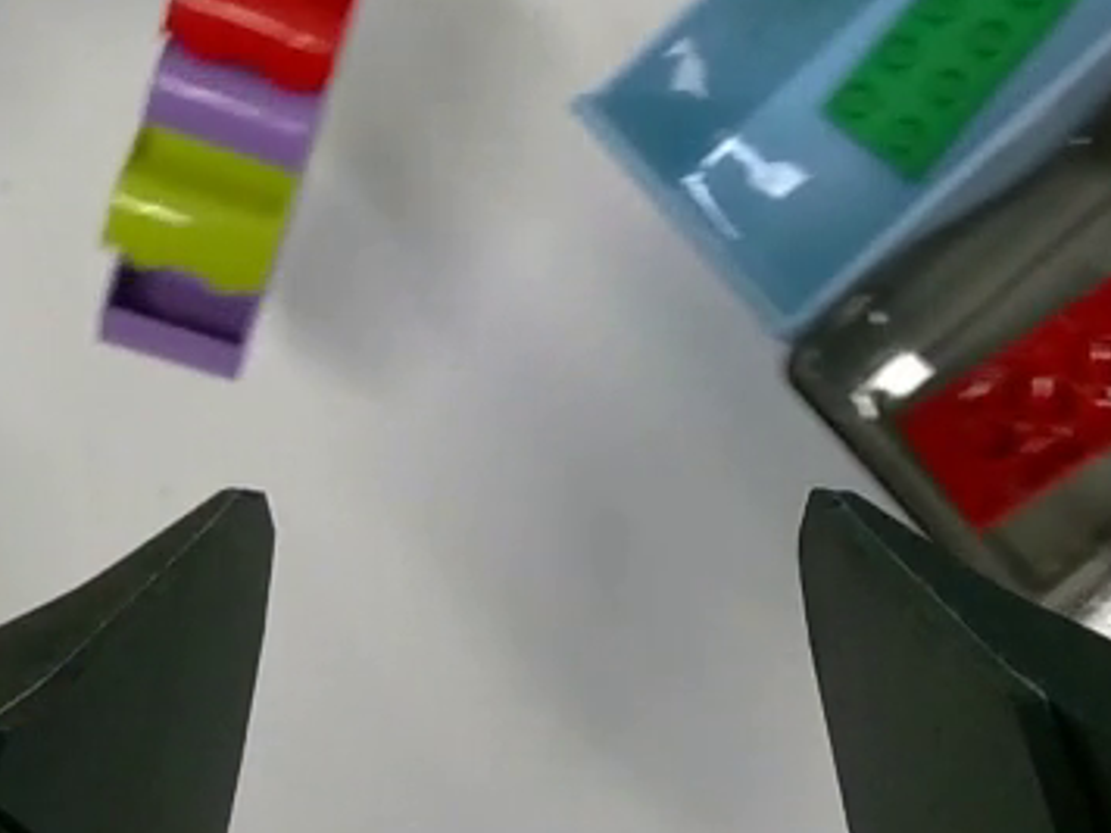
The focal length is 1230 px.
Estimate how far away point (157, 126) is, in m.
0.234
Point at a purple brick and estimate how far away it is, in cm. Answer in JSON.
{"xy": [226, 107], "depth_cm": 23.1}
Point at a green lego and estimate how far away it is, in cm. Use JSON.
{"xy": [198, 210], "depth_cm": 23.3}
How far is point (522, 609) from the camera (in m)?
0.346
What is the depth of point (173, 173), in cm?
23.3
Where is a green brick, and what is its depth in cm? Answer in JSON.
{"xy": [993, 1], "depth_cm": 31.5}
